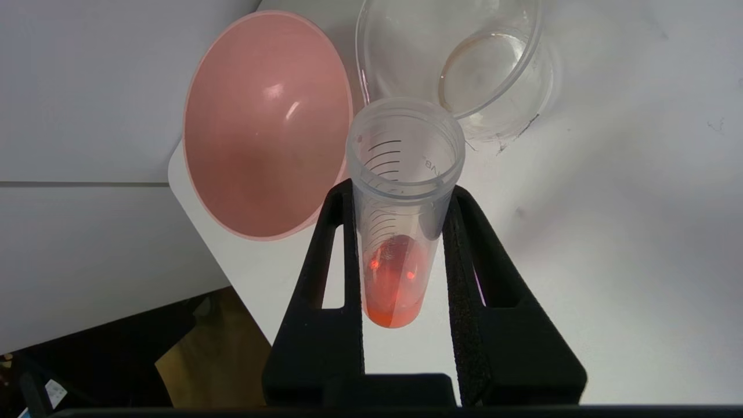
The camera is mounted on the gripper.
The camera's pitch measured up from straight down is 28°.
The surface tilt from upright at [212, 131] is 21°.
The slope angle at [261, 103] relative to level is 51°.
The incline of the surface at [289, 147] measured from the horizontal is 16°.
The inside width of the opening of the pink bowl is 13.3 cm.
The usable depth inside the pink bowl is 6.6 cm.
